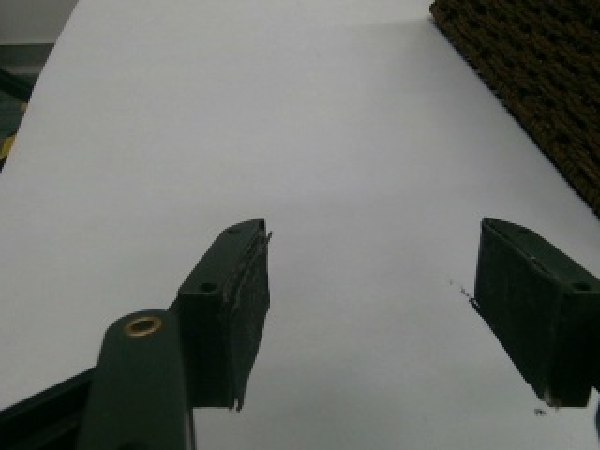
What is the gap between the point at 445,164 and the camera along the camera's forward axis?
8.34 inches

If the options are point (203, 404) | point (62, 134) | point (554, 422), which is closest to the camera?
point (203, 404)

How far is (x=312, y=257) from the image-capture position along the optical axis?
174 mm

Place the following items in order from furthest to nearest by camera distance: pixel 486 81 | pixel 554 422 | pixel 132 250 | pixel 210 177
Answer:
pixel 486 81 → pixel 210 177 → pixel 132 250 → pixel 554 422

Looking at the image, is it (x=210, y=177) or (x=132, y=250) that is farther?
(x=210, y=177)

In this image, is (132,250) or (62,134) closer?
(132,250)

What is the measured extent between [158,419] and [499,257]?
7.5 cm

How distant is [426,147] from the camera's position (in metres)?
0.221

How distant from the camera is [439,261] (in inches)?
6.79

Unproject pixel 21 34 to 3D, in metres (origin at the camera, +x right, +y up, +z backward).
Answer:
(-0.810, 0.556, -1.245)

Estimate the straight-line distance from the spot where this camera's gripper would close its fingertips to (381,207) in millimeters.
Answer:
84

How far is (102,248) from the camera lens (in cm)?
17.8

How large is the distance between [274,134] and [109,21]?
182 mm

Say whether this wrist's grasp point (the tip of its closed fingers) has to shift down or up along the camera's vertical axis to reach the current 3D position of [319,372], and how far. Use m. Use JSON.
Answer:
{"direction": "down", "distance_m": 0.044}

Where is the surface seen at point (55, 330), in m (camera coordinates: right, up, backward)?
(-0.089, -0.039, -0.155)

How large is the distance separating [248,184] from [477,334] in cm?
12.3

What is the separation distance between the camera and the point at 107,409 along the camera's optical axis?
5.4cm

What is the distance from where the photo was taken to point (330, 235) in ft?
0.598

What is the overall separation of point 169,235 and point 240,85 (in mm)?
120

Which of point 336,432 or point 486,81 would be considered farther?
point 486,81

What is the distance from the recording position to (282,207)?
193mm

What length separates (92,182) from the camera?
203 millimetres

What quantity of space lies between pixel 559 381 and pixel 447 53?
272 millimetres

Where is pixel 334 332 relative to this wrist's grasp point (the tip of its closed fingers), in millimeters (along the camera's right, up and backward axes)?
(-5, -33, -40)

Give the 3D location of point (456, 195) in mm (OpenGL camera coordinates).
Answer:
(78, 14, -197)

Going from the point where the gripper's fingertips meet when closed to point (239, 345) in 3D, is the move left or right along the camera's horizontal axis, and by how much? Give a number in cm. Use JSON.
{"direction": "left", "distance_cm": 2.9}

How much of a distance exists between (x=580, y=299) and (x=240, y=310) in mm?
61
